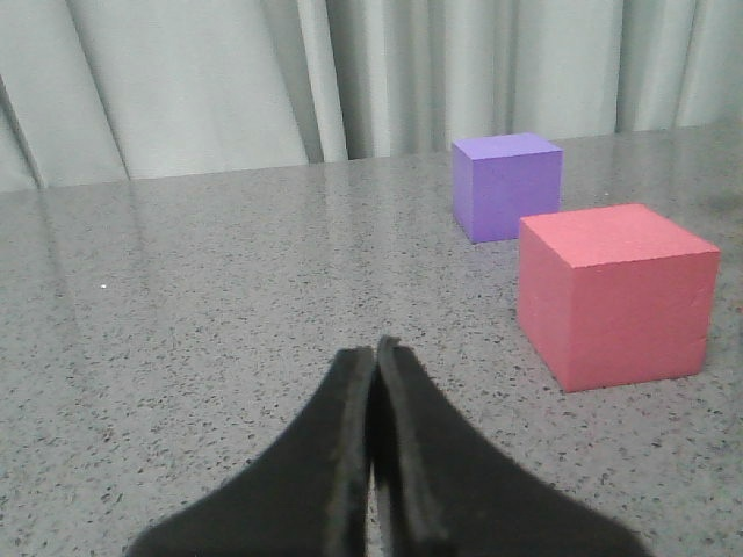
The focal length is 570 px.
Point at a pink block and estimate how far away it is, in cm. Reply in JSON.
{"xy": [618, 281], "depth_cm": 22.3}
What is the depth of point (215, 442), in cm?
23.0
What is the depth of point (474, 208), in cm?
38.5
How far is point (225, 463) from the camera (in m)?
0.219
